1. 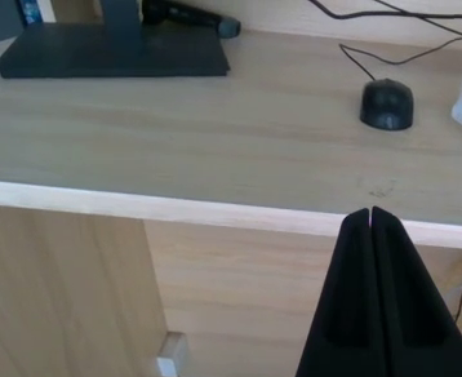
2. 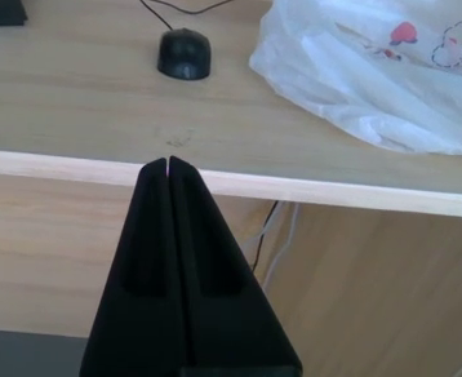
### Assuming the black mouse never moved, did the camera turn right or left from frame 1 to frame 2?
Right.

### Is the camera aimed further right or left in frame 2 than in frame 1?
Right.

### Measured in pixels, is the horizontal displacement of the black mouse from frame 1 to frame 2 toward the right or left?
Left.

